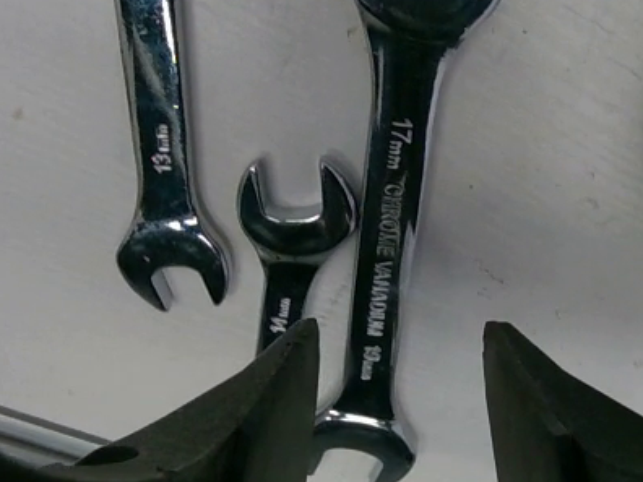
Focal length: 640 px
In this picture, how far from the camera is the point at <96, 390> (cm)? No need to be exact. 21 centimetres from the camera.
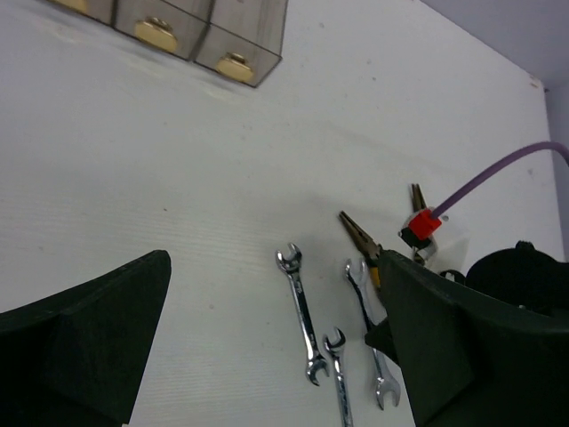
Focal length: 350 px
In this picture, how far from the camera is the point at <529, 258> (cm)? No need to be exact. 22 centimetres from the camera.
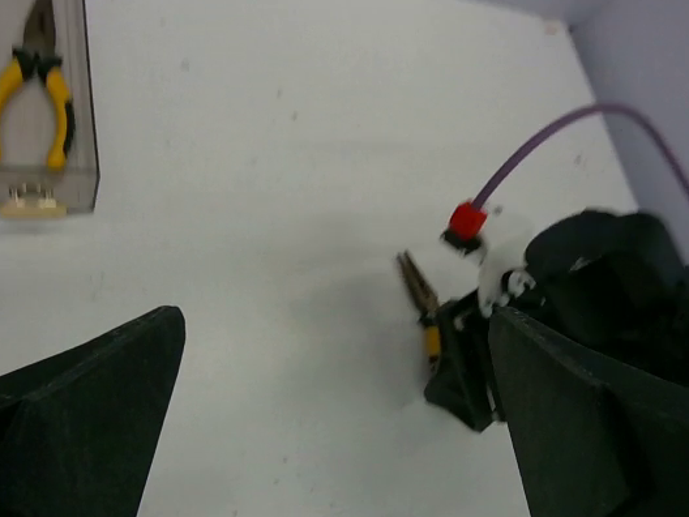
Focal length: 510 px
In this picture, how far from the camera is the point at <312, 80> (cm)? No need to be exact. 52 centimetres from the camera.
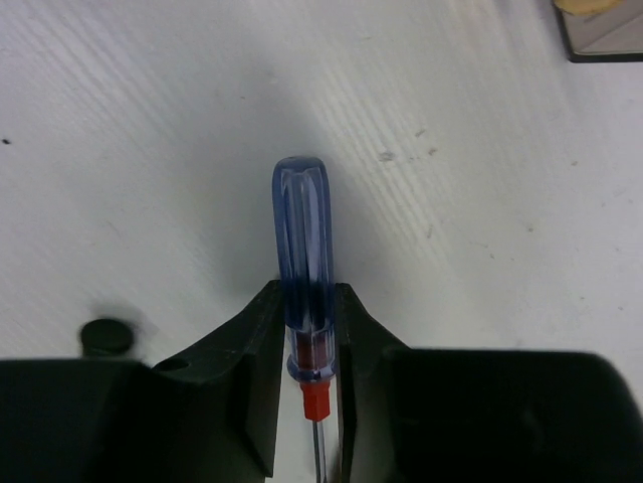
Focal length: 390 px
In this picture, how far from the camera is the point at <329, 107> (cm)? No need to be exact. 13 centimetres from the camera.
